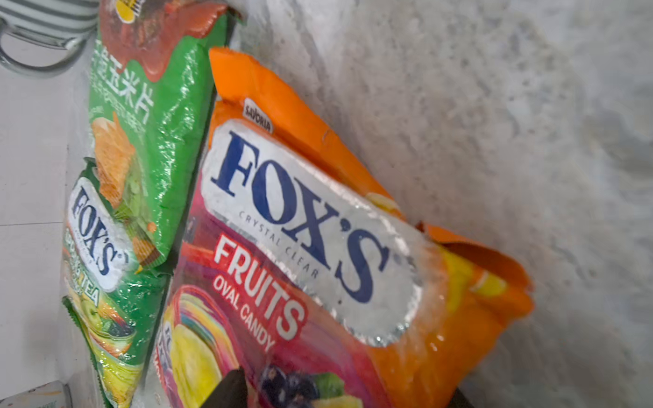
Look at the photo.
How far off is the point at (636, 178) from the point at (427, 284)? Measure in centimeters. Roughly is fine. Around 5 centimeters, point to point.
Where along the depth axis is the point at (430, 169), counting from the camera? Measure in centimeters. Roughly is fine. Estimated at 9 centimeters.
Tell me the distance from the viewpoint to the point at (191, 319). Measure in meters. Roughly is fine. Roughly 0.11 meters.
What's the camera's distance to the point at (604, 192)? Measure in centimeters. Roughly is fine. That's 7 centimeters.
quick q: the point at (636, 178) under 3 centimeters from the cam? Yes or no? No.
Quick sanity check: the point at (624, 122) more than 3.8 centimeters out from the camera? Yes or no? Yes.
